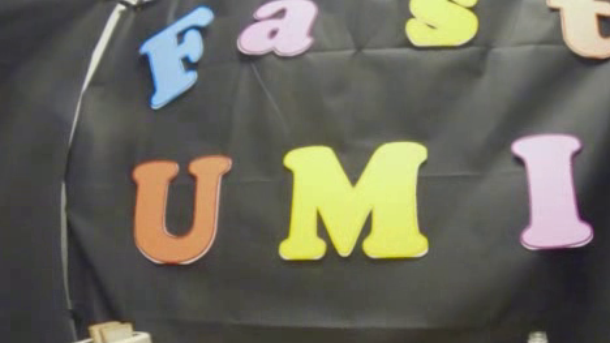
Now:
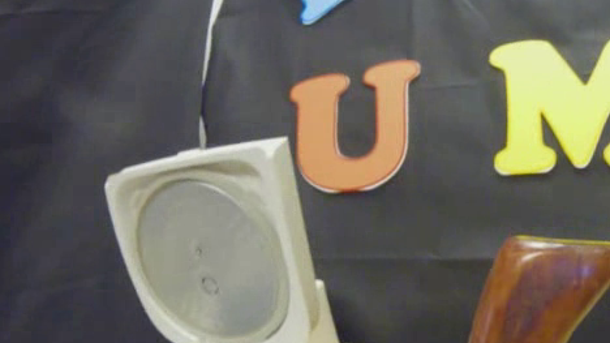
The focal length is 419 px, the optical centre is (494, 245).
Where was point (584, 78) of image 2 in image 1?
[353, 182]
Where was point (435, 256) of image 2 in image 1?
[233, 320]
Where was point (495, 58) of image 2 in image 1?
[288, 160]
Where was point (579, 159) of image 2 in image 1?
[343, 249]
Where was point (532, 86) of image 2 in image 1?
[312, 187]
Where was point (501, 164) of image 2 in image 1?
[284, 251]
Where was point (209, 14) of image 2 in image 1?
[83, 81]
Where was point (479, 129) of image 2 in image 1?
[270, 220]
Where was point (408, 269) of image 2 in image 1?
[213, 329]
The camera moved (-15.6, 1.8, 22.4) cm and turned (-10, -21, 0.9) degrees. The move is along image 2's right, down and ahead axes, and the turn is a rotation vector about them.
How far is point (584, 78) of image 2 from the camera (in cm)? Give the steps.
In image 1: (353, 182)
Lens distortion: too large to triangulate
Depth by eye ~ 72.0 cm
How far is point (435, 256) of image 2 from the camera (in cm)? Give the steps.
In image 1: (233, 320)
Lens distortion: too large to triangulate
Depth by eye ~ 79.4 cm
